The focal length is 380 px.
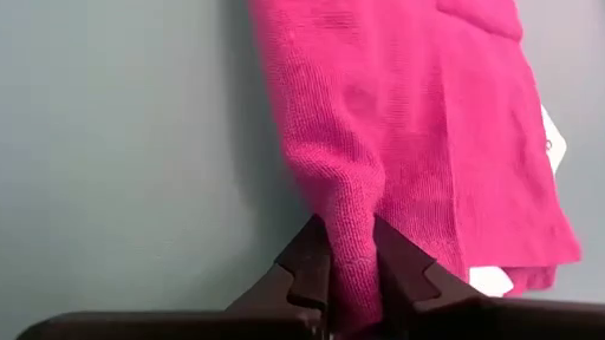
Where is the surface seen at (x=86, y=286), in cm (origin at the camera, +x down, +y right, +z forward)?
(2.7, -4.9, 8.7)

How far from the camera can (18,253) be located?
81mm

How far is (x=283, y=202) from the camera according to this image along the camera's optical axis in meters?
0.117

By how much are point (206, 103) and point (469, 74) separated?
10.9cm

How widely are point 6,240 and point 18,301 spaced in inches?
0.52

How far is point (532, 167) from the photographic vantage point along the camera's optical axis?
168 mm

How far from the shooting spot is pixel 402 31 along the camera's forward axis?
139mm

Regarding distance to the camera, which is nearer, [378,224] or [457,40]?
[378,224]

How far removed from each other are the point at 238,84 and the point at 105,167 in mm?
44

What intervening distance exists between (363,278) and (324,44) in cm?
7.1

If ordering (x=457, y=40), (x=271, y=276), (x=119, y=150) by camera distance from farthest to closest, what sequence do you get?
1. (x=457, y=40)
2. (x=119, y=150)
3. (x=271, y=276)

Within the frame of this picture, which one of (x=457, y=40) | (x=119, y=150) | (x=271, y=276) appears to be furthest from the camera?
(x=457, y=40)

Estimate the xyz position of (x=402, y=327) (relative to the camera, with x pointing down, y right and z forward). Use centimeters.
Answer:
(2.7, 1.7, 6.7)

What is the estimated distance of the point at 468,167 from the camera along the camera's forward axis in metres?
0.146

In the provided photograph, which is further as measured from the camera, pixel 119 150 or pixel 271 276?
pixel 119 150

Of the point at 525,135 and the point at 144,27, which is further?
the point at 525,135

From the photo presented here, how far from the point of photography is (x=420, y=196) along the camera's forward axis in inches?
5.02

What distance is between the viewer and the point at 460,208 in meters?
0.138

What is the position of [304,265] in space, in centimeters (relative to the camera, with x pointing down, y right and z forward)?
(1.8, 0.0, 7.4)

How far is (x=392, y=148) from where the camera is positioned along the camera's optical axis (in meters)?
0.129

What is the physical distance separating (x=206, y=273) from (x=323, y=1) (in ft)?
0.293

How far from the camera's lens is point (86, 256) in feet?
0.288
